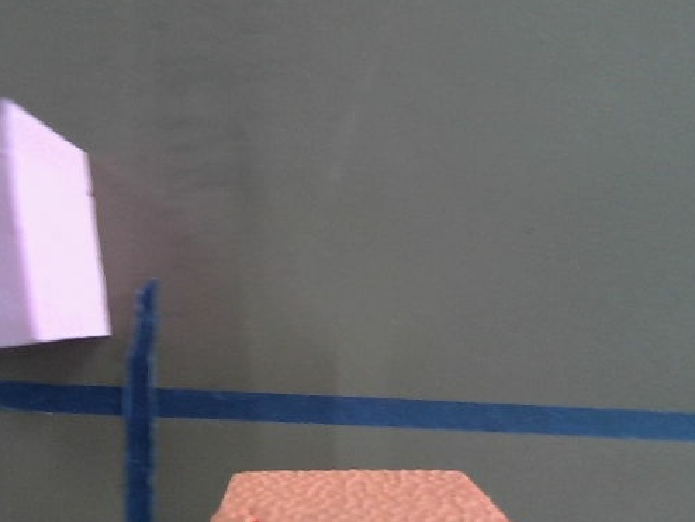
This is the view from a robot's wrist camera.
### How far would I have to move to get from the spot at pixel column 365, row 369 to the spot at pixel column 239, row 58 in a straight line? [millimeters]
It comes to 116 mm.

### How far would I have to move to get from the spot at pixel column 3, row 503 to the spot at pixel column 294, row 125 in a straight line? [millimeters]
Around 162 mm, point to point.

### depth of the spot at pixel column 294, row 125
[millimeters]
About 228 mm from the camera.

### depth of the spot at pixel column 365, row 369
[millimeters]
Approximately 222 mm.

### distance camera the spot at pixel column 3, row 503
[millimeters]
210 mm, roughly.

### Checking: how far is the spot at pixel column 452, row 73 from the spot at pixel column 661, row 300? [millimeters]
About 107 mm.

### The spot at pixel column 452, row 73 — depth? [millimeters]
Estimated at 233 mm.

